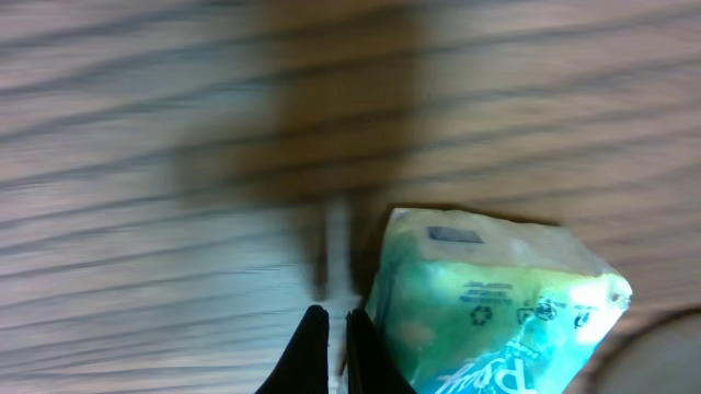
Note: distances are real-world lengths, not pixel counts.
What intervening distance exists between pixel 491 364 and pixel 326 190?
0.182ft

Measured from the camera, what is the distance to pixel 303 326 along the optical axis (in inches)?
3.16

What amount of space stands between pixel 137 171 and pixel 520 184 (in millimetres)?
96

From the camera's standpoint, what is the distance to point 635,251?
0.107 m

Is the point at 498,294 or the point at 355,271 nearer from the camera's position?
the point at 498,294

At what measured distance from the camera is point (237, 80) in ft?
0.252

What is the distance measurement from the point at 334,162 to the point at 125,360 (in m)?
0.092

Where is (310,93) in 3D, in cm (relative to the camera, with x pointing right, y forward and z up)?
(-0.8, 7.9, 2.3)

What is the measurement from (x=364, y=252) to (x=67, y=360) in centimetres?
9.7

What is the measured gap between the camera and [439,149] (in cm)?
8.8

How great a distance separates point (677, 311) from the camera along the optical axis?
0.118m

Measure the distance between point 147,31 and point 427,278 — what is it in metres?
0.077

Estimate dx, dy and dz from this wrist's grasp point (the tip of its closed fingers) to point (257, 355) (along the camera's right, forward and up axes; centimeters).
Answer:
(-2.8, 1.8, -1.6)

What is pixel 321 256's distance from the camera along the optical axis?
98 millimetres

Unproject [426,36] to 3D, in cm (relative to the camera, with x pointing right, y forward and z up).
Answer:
(1.7, 7.6, 3.4)

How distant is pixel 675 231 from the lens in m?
0.105

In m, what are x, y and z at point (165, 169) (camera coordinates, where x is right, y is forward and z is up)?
(-0.043, 0.084, 0.006)

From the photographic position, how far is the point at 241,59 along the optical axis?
0.075 meters

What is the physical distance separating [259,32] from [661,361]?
0.494 ft

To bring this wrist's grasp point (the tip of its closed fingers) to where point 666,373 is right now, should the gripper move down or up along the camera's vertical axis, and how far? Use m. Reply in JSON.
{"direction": "down", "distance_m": 0.020}

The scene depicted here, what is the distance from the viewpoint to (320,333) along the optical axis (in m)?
0.077

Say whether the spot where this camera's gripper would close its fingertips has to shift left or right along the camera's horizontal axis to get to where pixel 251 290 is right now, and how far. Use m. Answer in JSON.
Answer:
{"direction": "left", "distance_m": 0.027}

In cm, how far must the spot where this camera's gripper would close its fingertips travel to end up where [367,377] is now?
3.5

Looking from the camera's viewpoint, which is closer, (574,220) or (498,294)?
(498,294)

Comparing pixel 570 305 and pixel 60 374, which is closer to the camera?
pixel 570 305
